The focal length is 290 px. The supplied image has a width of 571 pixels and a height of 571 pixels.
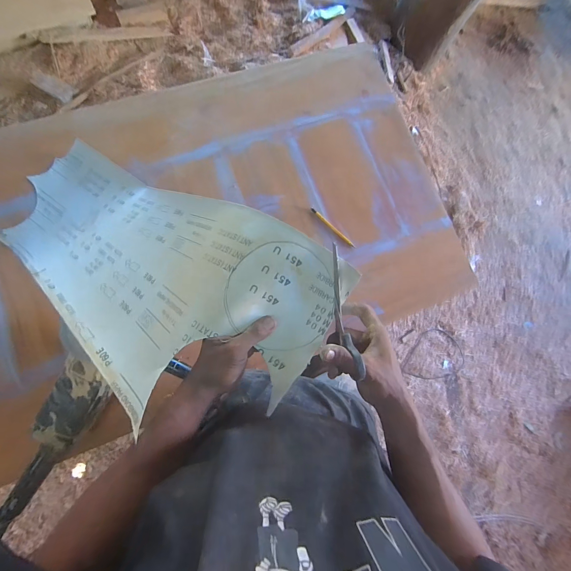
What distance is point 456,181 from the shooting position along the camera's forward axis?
6.146 ft

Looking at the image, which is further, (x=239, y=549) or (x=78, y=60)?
(x=78, y=60)

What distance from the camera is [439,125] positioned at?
74.50 inches

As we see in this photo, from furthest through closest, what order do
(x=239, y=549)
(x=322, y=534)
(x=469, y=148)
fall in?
1. (x=469, y=148)
2. (x=322, y=534)
3. (x=239, y=549)

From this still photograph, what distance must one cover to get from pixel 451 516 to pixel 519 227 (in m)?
2.31

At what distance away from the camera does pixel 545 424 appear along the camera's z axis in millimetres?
1740

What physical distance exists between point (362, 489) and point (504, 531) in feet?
6.09

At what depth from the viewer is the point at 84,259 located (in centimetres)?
60.6

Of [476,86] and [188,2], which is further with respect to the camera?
[476,86]

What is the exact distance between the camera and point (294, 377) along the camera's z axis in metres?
0.37

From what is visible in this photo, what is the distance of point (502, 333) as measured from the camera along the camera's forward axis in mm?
1844

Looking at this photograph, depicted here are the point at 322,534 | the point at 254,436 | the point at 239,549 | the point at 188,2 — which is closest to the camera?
the point at 239,549

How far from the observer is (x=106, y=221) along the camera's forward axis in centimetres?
66.8

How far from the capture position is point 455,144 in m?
1.91

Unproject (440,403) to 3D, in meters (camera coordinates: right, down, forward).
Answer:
(0.817, 0.619, 1.514)

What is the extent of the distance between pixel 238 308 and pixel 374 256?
19.62 inches

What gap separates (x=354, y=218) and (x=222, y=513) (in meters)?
0.71

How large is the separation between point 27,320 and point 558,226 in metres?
2.97

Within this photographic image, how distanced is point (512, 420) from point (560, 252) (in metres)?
1.27

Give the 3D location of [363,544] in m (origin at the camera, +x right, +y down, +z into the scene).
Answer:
(0.056, 0.186, 0.207)

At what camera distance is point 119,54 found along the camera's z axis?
135.6 cm

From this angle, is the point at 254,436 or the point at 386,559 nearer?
the point at 386,559

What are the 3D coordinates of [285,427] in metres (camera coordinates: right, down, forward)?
(0.000, 0.169, 0.343)
